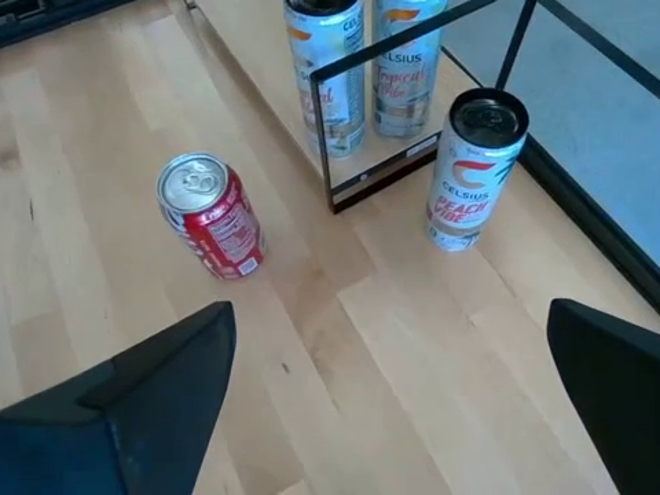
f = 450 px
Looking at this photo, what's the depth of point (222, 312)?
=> Approximately 98 millimetres.
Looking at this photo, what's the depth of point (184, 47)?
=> Approximately 591 millimetres.
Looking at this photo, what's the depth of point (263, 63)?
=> Approximately 505 millimetres.
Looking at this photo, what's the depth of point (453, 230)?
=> Approximately 393 millimetres.
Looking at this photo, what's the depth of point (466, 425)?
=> Approximately 360 millimetres.
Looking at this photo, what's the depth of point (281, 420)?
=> Approximately 374 millimetres.
